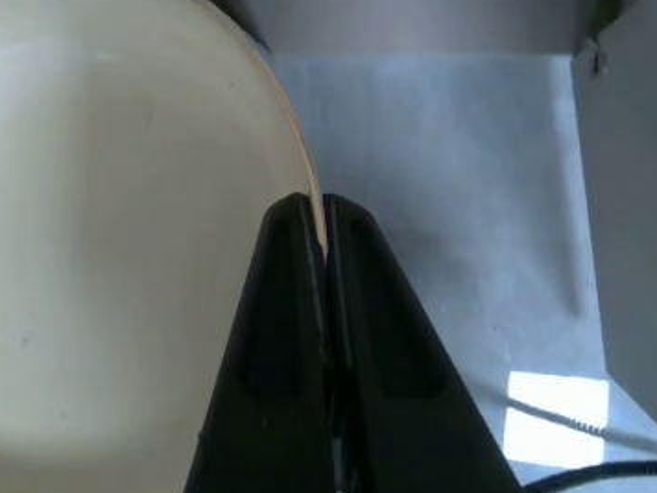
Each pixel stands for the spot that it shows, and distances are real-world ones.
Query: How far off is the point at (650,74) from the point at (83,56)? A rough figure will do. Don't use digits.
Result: forty-four centimetres
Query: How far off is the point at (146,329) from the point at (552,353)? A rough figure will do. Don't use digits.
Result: eighty-three centimetres
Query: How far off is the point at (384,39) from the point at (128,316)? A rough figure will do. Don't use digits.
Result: sixty-six centimetres
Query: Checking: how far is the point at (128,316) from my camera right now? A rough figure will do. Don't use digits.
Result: sixteen centimetres
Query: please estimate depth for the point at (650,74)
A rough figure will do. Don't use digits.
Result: forty-seven centimetres
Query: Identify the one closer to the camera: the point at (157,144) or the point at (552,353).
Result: the point at (157,144)
